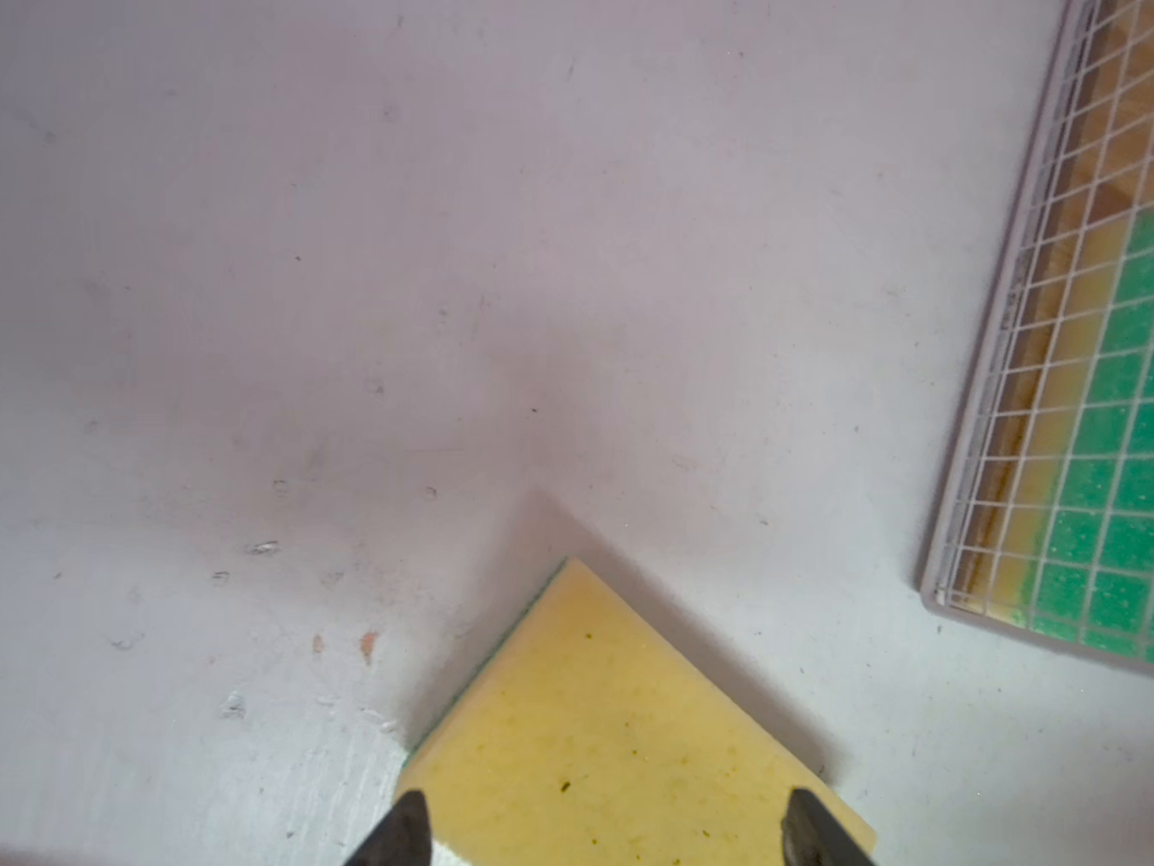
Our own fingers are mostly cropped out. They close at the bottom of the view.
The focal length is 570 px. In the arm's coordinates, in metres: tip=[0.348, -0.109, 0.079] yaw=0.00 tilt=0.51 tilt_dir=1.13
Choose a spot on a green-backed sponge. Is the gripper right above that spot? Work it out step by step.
Green-backed sponge: pixel (606, 797)
Spot straight below the gripper: (561, 720)
Gap right in the picture ~ 0.011 m
Gap up in the picture ~ -0.019 m
Picture right, in the arm's axes = (cos(yaw), sin(yaw)) = (cos(0.00), sin(0.00)) = (1.000, 0.000)
Picture up, in the arm's axes = (-sin(yaw), cos(yaw)) = (0.000, 1.000)
Move = gap right * picture right + gap up * picture up = 0.011 * (1.000, 0.000) + (-0.019) * (0.000, 1.000) = (0.011, -0.019) m
Target = tip + move = (0.348, -0.109) + (0.011, -0.019) = (0.359, -0.128) m
Distance to move = sqrt(0.011**2 + (-0.019)**2) = 0.022 m
Lined up (within 0.02 m)? 0.022 >= 0.02, so no
